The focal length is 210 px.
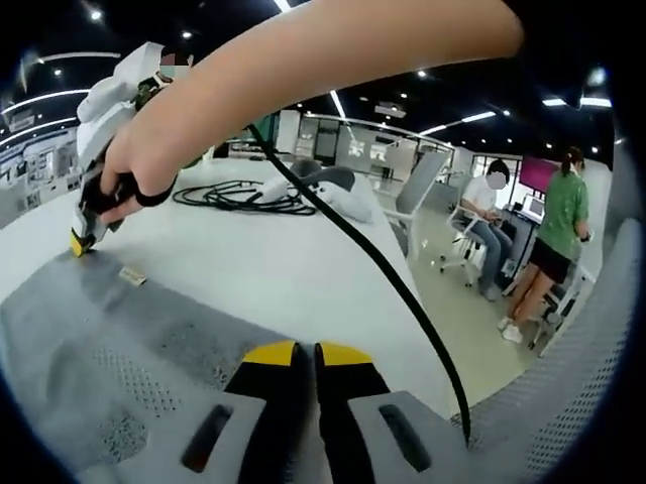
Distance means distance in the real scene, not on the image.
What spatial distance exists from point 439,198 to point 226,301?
5.591 metres

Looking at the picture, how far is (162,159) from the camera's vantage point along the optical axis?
0.092m

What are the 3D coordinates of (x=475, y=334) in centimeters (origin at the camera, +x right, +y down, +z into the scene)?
(120.2, 66.4, 116.8)

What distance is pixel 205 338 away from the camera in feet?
0.377

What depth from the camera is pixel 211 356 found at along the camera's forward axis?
104 mm

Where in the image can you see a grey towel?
[111, 373]

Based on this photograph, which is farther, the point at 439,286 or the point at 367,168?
the point at 367,168

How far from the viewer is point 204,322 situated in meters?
0.127

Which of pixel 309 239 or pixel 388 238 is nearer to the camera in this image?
pixel 309 239

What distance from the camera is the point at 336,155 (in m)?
5.677

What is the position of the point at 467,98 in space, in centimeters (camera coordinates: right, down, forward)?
(321.7, -312.1, 281.3)

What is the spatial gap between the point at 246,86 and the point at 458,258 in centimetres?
272.3

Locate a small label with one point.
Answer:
(131, 274)

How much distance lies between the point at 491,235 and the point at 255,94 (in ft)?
7.200

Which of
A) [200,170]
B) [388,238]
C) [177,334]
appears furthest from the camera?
[200,170]

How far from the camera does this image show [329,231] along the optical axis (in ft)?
1.042

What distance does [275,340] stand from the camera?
0.127 metres

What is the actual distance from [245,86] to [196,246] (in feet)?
0.650

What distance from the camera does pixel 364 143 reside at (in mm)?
5419

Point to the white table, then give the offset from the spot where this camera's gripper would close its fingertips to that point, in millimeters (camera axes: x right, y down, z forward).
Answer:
[273, 262], offset (-41, -33, 92)

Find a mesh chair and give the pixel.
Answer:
(565, 403)
